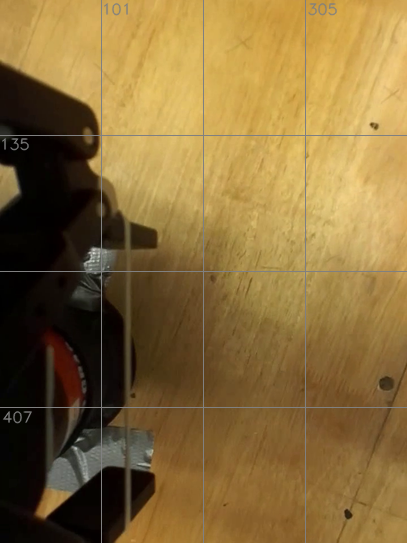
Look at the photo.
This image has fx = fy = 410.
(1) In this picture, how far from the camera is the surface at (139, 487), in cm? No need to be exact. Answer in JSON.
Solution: {"result_cm": 14}
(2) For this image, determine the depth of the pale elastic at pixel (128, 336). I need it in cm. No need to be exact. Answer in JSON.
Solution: {"result_cm": 26}
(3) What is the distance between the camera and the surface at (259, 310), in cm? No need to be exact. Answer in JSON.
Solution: {"result_cm": 26}
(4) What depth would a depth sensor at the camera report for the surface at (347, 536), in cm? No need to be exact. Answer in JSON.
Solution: {"result_cm": 26}
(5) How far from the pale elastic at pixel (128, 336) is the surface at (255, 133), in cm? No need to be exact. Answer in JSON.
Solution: {"result_cm": 15}
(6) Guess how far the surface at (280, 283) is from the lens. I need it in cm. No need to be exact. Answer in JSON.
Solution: {"result_cm": 26}
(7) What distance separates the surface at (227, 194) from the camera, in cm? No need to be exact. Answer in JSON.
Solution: {"result_cm": 27}
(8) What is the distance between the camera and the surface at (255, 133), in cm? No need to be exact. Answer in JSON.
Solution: {"result_cm": 27}
